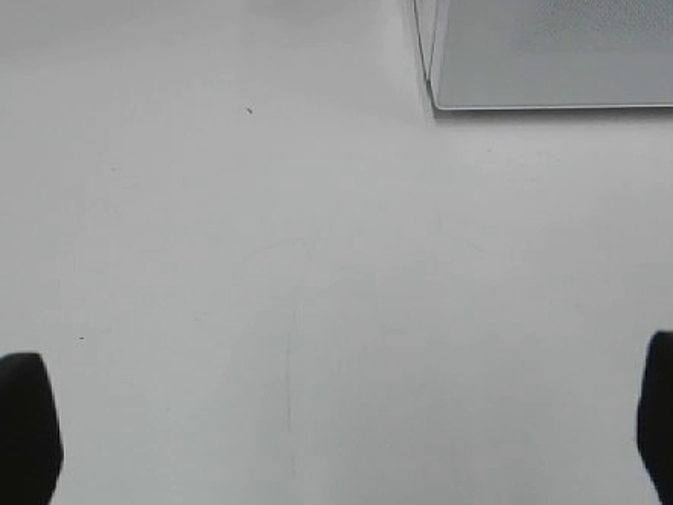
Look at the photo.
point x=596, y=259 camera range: 45.9 cm
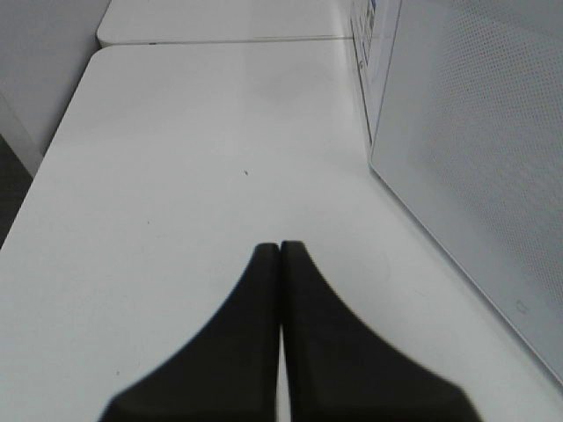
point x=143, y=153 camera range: 46.2 cm
